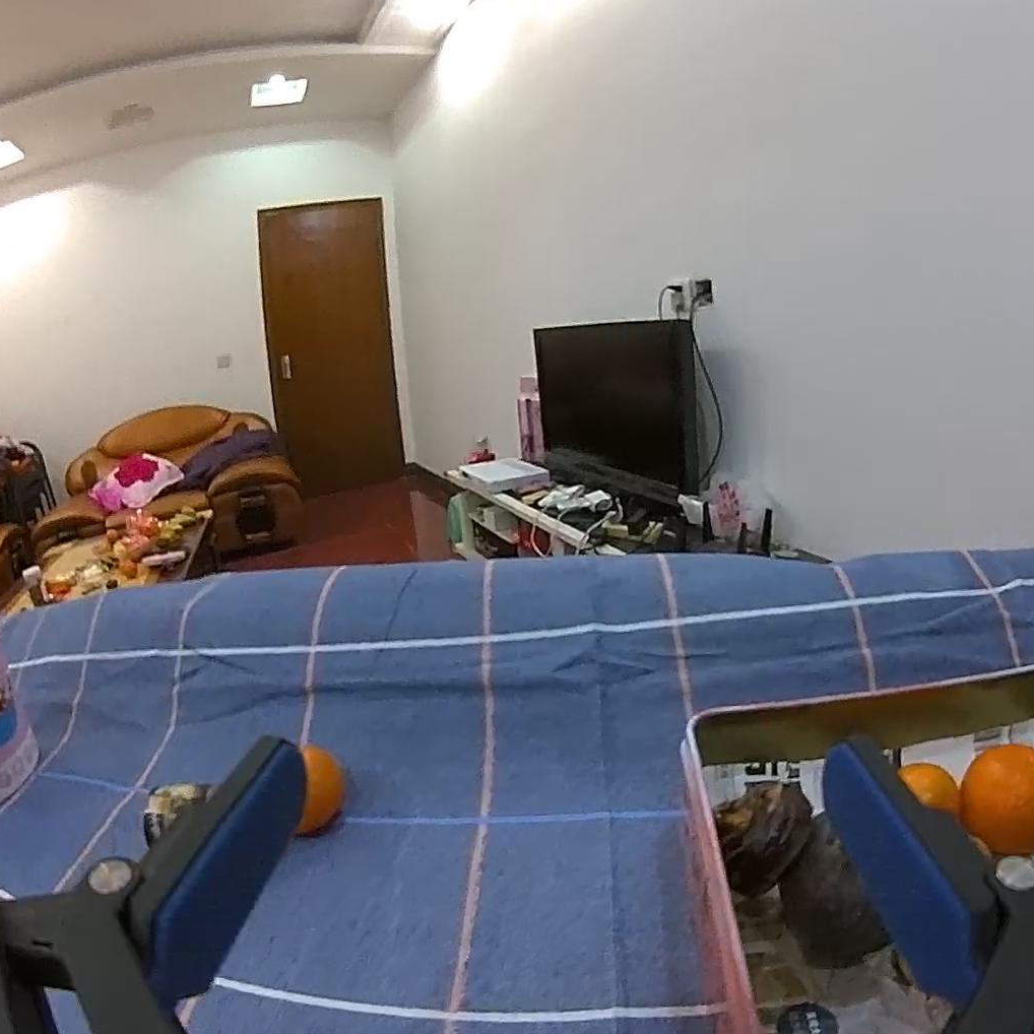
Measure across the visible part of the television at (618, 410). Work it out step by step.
Actual size ≈ 49.0 cm
Edges: (613, 323), (623, 493)
Size in the image = sqrt((623 - 613)^2 + (493 - 323)^2) = 170 px
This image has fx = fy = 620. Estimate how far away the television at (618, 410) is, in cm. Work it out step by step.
Distance from the camera = focal length * actual size / size in the image = 620 * 49.0 / 170 = 178.7 cm
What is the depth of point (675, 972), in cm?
16.5
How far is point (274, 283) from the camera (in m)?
3.624
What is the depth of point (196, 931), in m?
0.061
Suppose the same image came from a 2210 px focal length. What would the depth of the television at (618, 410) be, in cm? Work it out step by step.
Distance from the camera = focal length * actual size / size in the image = 2210 * 49.0 / 170 = 637.0 cm
